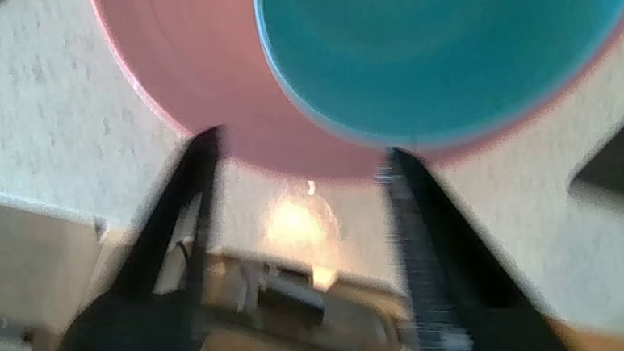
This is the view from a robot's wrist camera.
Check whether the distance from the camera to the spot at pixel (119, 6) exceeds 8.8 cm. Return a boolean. True
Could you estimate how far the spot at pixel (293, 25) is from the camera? Roughly 19.5 cm
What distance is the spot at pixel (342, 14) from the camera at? Roughly 20.4 cm
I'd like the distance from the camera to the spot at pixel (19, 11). Roughly 19.5 cm
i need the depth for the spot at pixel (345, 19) Roughly 20.5 cm
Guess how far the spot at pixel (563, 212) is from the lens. Roughly 31.9 cm
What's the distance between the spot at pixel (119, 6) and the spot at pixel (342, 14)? Roughly 8.4 cm
